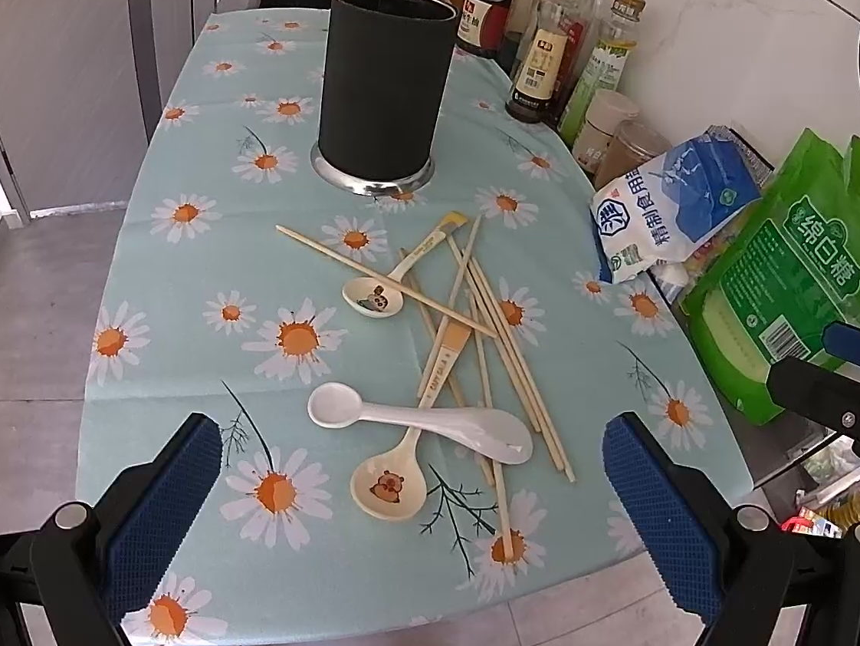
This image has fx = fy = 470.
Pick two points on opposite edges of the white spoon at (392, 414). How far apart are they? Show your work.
Physical span ≈ 14.0 cm
Opposite edges: (309, 398), (532, 442)
Span in pixels = √((532 − 309)² + (442 − 398)²) = 227 px
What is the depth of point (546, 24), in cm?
47.7
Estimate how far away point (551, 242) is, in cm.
41.9
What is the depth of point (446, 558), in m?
0.231
